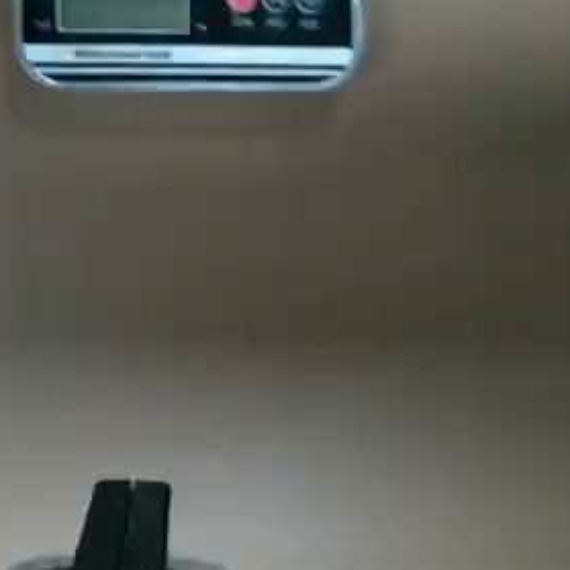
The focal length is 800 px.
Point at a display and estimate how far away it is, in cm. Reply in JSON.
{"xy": [88, 5], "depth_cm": 33.2}
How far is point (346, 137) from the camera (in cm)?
36.9
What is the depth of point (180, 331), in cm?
37.0
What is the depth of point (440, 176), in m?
0.376
